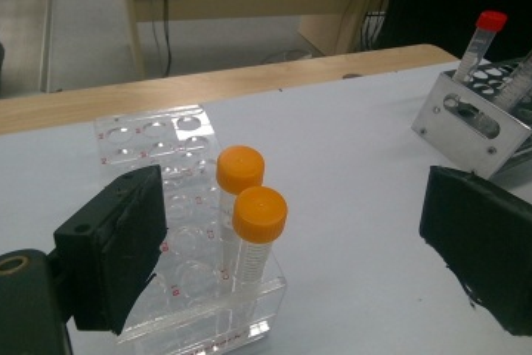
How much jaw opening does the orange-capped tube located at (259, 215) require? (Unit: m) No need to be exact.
0.02

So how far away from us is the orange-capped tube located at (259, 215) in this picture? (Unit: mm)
120

